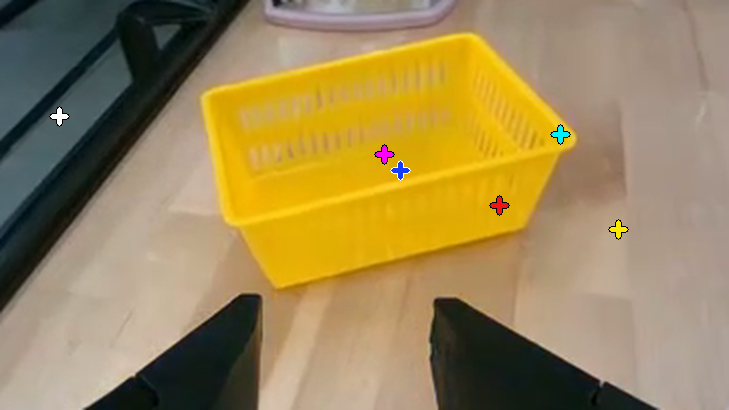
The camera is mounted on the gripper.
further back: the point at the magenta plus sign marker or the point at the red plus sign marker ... the point at the magenta plus sign marker
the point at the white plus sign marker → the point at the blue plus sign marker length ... 1907 mm
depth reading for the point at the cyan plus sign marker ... 292 mm
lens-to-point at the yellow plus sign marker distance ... 327 mm
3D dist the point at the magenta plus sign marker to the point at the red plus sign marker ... 95 mm
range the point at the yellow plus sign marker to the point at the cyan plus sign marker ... 66 mm
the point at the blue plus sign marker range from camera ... 378 mm
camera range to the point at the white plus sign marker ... 1984 mm
